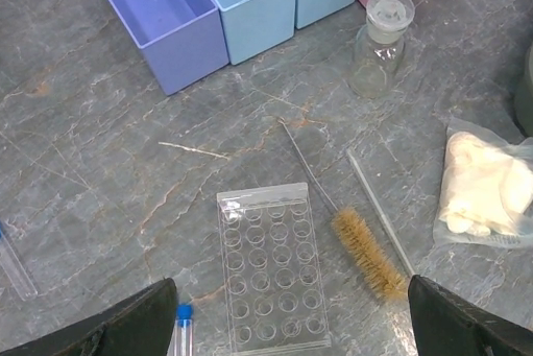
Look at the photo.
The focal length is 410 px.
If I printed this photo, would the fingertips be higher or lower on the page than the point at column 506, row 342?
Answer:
Higher
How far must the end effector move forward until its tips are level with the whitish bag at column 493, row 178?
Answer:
Roughly 7 in
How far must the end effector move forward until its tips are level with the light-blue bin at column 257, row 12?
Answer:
Roughly 12 in
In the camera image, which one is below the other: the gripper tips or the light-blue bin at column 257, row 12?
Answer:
The gripper tips
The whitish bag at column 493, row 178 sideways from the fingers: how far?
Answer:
Right by 7 in
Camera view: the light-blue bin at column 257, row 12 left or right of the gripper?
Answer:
Left
